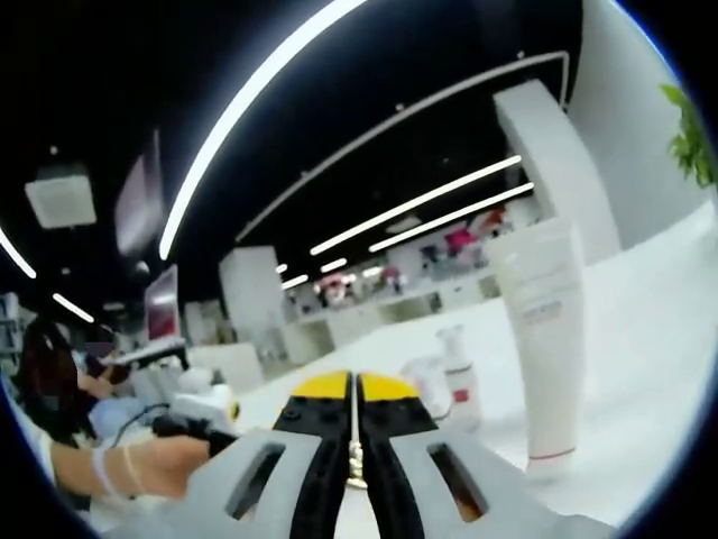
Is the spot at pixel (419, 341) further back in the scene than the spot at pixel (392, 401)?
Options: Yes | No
Yes
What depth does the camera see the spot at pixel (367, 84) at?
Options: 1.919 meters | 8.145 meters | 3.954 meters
1.919 meters
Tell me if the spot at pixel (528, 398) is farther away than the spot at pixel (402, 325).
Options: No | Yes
No
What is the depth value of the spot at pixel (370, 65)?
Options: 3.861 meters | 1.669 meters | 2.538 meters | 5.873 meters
1.669 meters
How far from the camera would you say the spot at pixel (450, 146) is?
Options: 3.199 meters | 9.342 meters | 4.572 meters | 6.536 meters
3.199 meters
